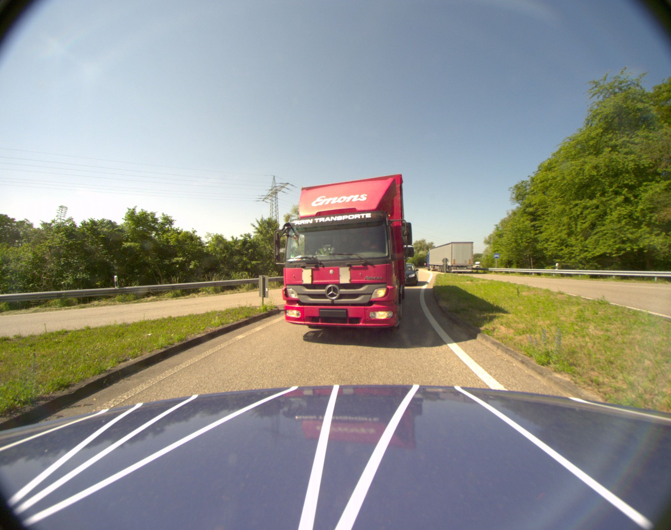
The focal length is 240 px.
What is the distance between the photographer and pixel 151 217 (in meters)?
16.9

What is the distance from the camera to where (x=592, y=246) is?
71.8 feet

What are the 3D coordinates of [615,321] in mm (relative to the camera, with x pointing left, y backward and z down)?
(-6293, -5325, 1212)

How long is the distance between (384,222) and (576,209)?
29.6 m

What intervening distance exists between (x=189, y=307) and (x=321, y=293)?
8.80m

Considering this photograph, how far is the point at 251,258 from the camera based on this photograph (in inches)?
980

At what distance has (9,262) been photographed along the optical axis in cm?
1534

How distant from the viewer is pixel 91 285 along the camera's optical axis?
53.7ft

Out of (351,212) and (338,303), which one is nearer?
(338,303)

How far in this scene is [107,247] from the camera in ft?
53.2

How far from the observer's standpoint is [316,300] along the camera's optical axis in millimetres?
4300

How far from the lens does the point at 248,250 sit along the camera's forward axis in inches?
996

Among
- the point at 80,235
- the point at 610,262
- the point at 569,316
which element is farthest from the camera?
the point at 610,262

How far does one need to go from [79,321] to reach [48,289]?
11.8 m

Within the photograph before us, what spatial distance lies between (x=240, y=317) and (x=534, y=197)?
41.3 meters

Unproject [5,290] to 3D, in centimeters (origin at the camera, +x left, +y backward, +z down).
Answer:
(2046, -1456, 143)

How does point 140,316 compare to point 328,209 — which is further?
point 140,316

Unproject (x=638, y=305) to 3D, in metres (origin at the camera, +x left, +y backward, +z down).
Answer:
(-9.79, -7.64, 1.23)

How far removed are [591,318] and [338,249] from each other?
623cm

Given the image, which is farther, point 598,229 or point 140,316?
point 598,229

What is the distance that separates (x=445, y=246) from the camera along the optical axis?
32.7 meters

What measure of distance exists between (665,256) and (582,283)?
11.0 meters

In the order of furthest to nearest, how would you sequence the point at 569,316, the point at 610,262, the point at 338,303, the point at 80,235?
the point at 610,262 > the point at 80,235 > the point at 569,316 > the point at 338,303
